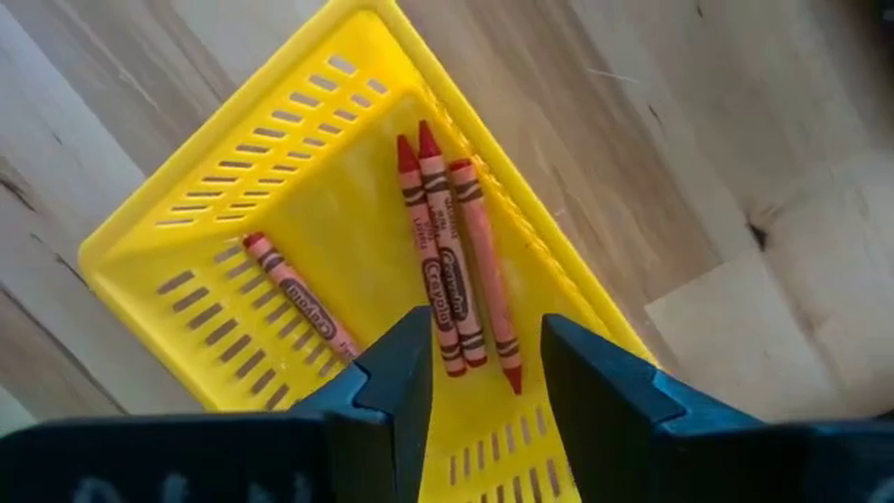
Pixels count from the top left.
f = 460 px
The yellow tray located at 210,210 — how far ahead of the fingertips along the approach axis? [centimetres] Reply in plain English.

The axial distance from the jaws to the yellow tray located at 210,210 is 4.3 centimetres.

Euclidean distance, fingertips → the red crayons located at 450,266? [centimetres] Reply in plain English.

Measured at the fingertips, my distance to the red crayons located at 450,266 is 5.7 centimetres.

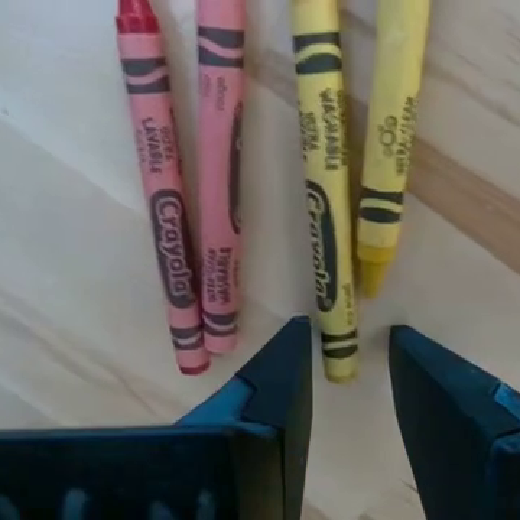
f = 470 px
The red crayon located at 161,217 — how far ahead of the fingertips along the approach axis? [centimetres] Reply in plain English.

The axial distance from the jaws to the red crayon located at 161,217 is 0.5 centimetres.

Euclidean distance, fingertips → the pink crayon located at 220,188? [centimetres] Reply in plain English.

Measured at the fingertips, my distance to the pink crayon located at 220,188 is 4.7 centimetres.

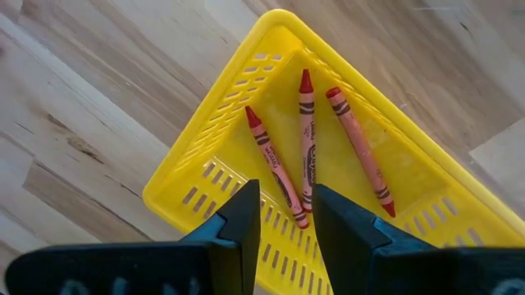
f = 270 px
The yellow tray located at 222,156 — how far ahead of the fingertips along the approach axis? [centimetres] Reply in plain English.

The axial distance from the jaws to the yellow tray located at 222,156 is 6.9 centimetres.

